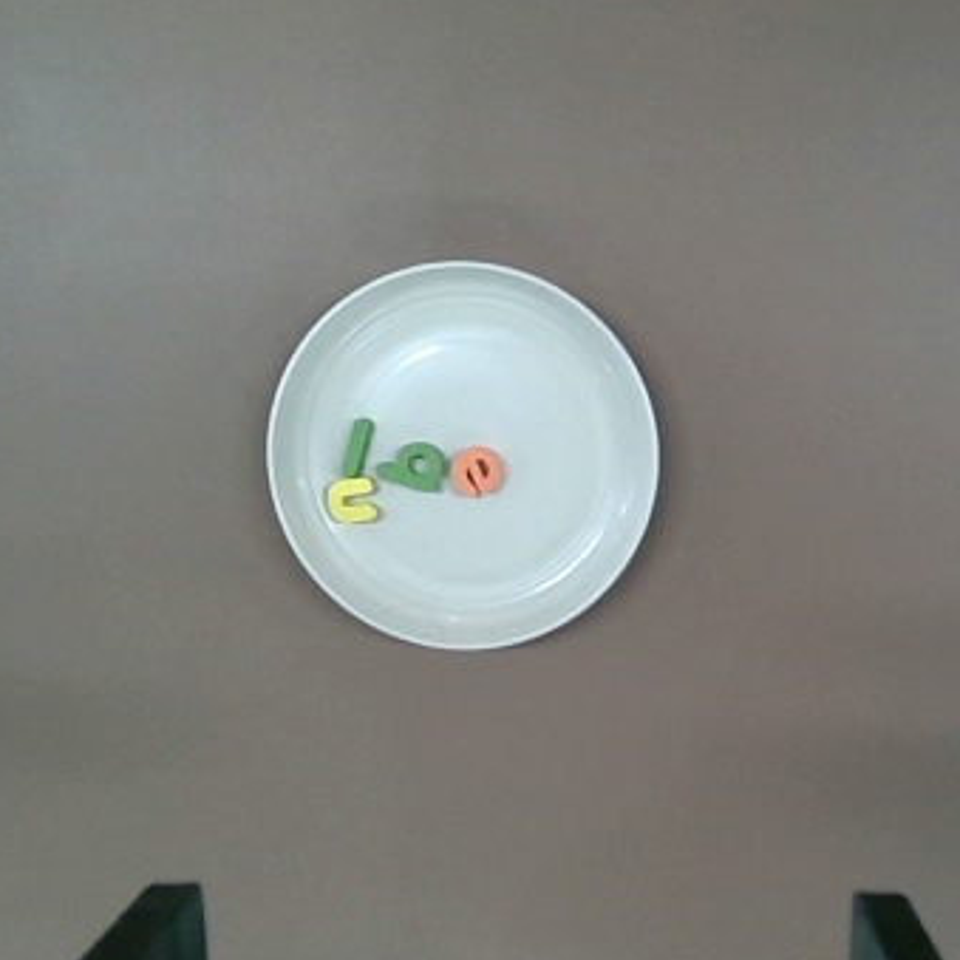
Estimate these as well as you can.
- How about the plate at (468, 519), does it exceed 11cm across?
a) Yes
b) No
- a
